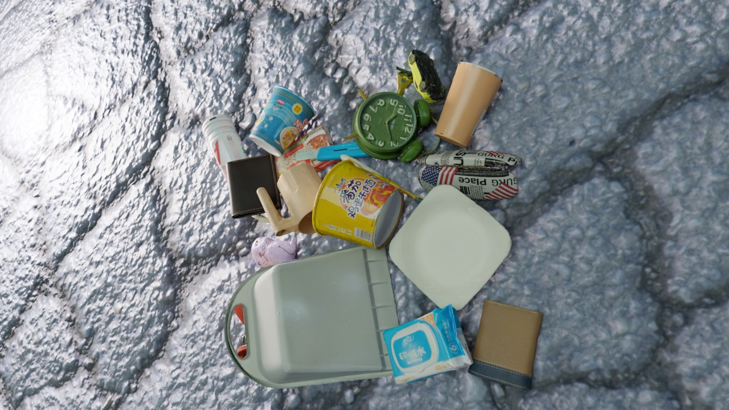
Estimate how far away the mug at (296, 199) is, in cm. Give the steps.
Endpoints: (301, 163), (301, 233)
Real size ≈ 12.7 cm
Size in pixels = 233 - 163 = 70 px
Focal length ≈ 520 px
Depth = focal length × real size / size in pixels = 520 × 12.7 / 70 = 94.3 cm
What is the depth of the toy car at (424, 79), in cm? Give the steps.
Endpoints: (414, 49), (435, 103)
Real size ≈ 10.1 cm
Size in pixels = √((435 - 414)² + (103 - 49)²) = 58 px
Depth = focal length × real size / size in pixels = 520 × 10.1 / 58 = 90.6 cm
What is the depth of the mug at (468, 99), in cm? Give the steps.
Endpoints: (482, 66), (451, 143)
Real size ≈ 13.6 cm
Size in pixels = √((482 - 451)² + (143 - 66)²) = 83 px
Depth = focal length × real size / size in pixels = 520 × 13.6 / 83 = 85.2 cm
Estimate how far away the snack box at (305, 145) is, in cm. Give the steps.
Endpoints: (276, 170), (333, 141)
Real size ≈ 12.4 cm
Size in pixels = √((333 - 276)² + (170 - 141)²) = 64 px
Depth = focal length × real size / size in pixels = 520 × 12.4 / 64 = 100.8 cm
